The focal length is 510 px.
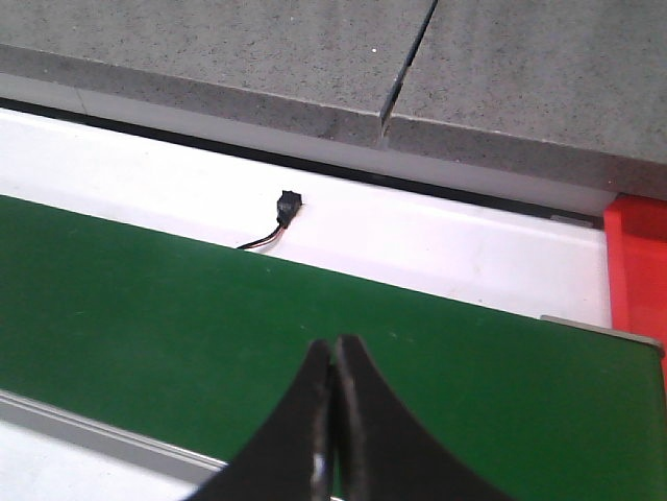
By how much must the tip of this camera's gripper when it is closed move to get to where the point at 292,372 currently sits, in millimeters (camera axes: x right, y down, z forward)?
(-27, 54, 215)

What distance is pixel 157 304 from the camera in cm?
36.7

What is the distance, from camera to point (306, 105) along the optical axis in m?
0.491

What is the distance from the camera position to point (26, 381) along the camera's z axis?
32.9cm

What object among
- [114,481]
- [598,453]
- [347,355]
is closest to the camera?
[347,355]

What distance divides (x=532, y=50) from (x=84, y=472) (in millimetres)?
563

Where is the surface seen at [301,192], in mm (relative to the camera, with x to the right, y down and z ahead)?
(-30, -49, 543)

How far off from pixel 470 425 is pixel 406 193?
0.282m

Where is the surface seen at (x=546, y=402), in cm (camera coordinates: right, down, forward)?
(13.3, 10.0, 31.8)

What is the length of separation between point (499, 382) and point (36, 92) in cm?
59.8

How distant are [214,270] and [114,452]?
0.457 ft

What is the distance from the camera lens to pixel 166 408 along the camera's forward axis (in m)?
0.316

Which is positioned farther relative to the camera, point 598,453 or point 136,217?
point 136,217

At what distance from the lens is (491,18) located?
0.604 m

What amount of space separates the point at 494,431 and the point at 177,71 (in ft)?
1.429

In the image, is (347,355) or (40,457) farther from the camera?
(40,457)

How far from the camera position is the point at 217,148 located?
0.592 meters

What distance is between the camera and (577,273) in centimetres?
46.9

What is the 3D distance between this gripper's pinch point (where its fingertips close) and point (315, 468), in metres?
0.050

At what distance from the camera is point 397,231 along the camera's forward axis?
50.6 cm

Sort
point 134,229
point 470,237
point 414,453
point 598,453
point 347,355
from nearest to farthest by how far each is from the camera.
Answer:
point 414,453 → point 347,355 → point 598,453 → point 134,229 → point 470,237

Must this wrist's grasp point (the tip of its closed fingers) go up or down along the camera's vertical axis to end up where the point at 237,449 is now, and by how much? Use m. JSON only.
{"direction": "down", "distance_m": 0.090}

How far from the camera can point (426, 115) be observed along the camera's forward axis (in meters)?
0.474

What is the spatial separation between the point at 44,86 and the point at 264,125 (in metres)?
0.279

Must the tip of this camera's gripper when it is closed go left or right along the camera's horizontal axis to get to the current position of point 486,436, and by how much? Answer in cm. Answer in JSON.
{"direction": "right", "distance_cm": 8.9}

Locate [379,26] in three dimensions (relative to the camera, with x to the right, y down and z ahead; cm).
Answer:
(5.7, -24.2, 59.0)

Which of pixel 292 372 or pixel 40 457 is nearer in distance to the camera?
pixel 292 372
